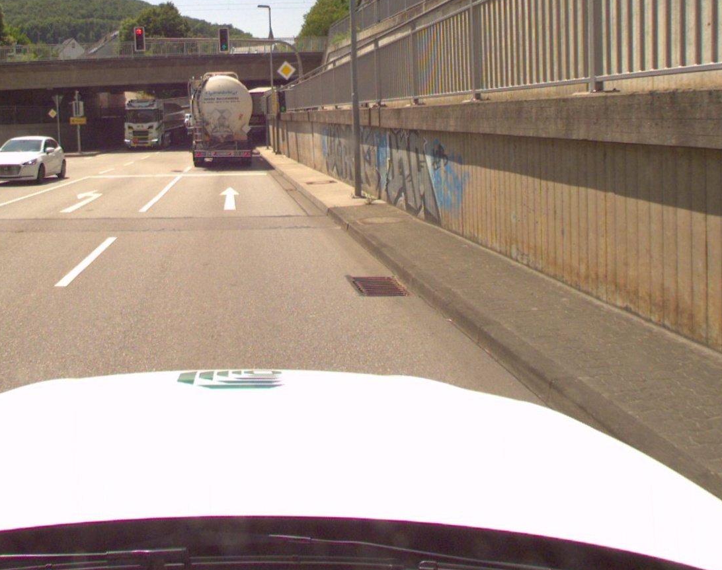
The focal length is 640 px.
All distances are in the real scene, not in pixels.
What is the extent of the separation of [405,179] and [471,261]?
3.80 metres

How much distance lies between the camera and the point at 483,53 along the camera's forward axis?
23.6ft

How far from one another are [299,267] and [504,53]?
3145mm

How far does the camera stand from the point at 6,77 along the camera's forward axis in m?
39.9

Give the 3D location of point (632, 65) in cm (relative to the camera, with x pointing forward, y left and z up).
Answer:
(486, -189, 156)

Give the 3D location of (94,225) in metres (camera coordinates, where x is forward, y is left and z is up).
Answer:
(10.11, 4.42, 0.87)

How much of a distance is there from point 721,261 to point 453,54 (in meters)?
4.68

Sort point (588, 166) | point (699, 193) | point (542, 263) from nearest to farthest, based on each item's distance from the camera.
point (699, 193)
point (588, 166)
point (542, 263)

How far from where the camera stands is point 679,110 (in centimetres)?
417

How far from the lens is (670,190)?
15.0 ft

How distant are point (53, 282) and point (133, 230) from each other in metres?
3.47

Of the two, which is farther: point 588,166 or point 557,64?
point 557,64

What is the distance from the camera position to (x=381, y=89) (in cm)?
1183

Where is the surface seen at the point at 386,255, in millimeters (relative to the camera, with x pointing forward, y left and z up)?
(7667, -240, 357)

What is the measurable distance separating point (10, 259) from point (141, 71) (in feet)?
133

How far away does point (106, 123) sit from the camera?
175 feet

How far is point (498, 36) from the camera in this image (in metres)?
6.76

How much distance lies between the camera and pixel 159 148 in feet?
143

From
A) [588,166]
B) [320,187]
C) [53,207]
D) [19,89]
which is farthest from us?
[19,89]

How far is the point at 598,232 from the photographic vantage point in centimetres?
546

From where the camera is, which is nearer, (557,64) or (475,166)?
(557,64)

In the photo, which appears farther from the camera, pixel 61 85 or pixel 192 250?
pixel 61 85

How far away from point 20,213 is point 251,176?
10.2 metres
